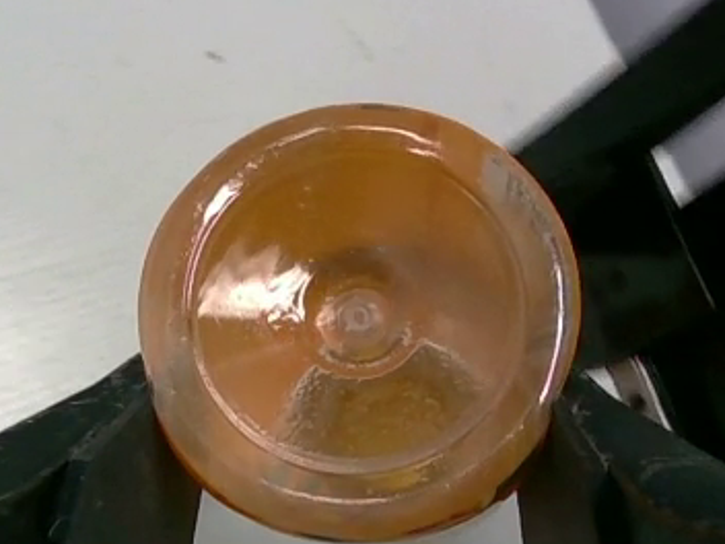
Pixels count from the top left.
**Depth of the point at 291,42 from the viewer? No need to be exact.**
0.50 meters

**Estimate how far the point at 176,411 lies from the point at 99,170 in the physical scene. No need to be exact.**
0.32 meters

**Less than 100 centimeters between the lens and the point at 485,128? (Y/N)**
Y

